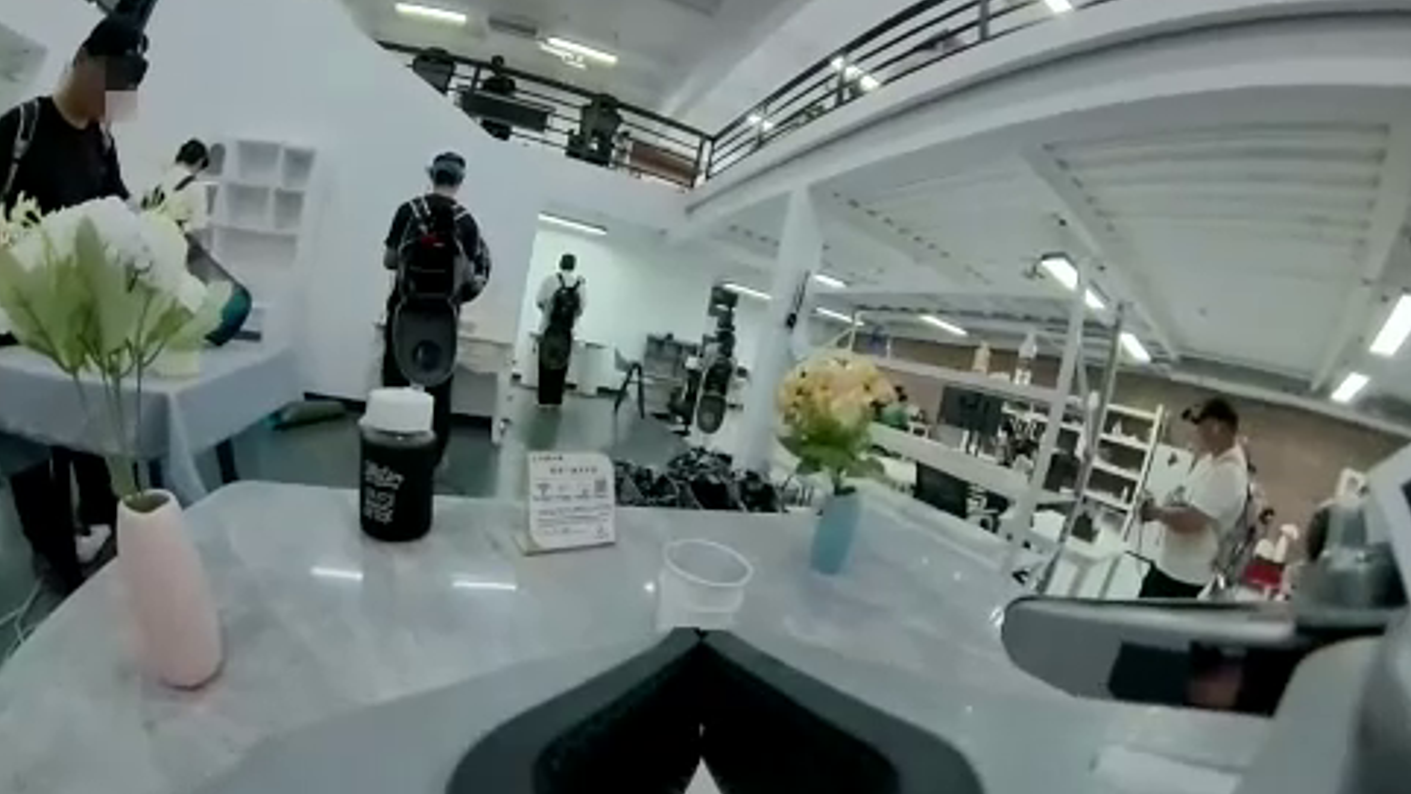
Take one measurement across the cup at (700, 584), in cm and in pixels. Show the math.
Real span ~ 6.7 cm
Edges: (660, 584), (745, 584)
Span in the image = 745 - 660 = 85 px
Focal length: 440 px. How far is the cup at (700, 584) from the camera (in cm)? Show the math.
Depth = focal length * real span / span in the image = 440 * 6.7 / 85 = 34.7 cm
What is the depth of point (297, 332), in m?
2.43
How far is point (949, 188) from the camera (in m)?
2.94
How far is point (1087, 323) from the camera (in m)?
1.79
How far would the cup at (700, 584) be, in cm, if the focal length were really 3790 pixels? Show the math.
Depth = focal length * real span / span in the image = 3790 * 6.7 / 85 = 298.7 cm
